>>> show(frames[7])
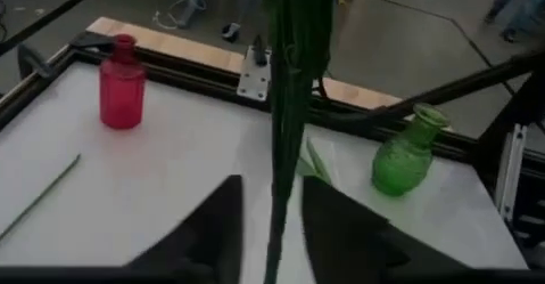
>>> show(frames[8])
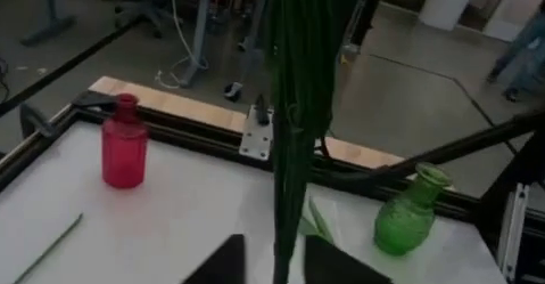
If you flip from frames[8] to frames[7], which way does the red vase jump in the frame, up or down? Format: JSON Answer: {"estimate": "up"}
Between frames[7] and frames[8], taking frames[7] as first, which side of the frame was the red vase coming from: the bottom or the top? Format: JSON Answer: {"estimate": "the top"}
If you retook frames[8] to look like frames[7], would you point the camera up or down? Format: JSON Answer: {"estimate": "down"}
